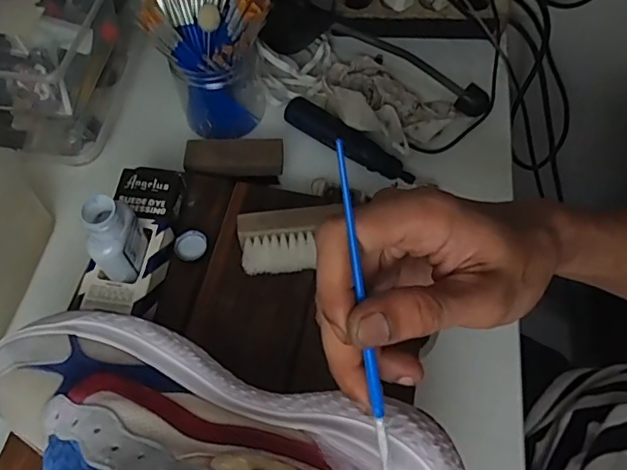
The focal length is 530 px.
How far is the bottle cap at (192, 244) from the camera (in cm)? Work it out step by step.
Edges: (174, 245), (207, 245)
True span ≈ 2.9 cm
Span in pixels = 207 − 174 = 33 px
Distance = focal length × true span ÷ span in pixels = 530 × 2.9 ÷ 33 = 46.6 cm
